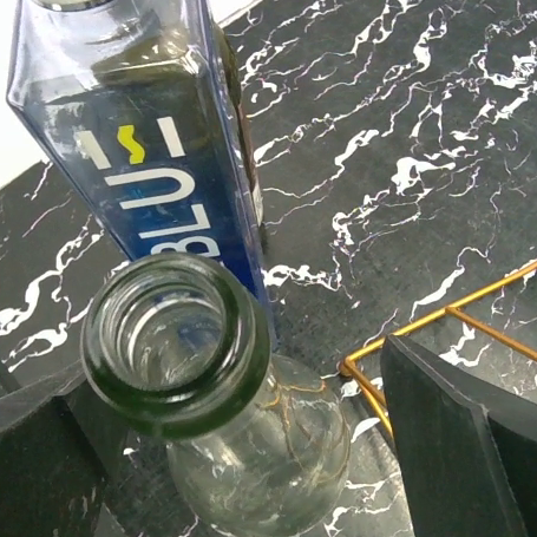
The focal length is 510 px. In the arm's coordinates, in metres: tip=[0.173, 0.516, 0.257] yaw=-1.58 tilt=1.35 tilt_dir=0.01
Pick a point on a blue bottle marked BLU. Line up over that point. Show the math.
Blue bottle marked BLU: pixel (142, 170)
Spot straight below the gripper: (287, 457)
Error right in the image ≈ -0.033 m
Error up in the image ≈ 0.061 m
Image right, in the arm's axes = (cos(yaw), sin(yaw)) = (cos(-1.58), sin(-1.58)) = (-0.009, -1.000)
Image up, in the arm's axes = (-sin(yaw), cos(yaw)) = (1.000, -0.009)
Move = error right * image right + error up * image up = -0.033 * (-0.009, -1.000) + 0.061 * (1.000, -0.009) = (0.061, 0.032) m
New position = tip + move = (0.173, 0.516) + (0.061, 0.032) = (0.234, 0.548) m
Distance to move = sqrt(0.061^2 + 0.032^2) = 0.069 m
Lined up before moving (within 0.02 m)? 0.069 >= 0.02, so no
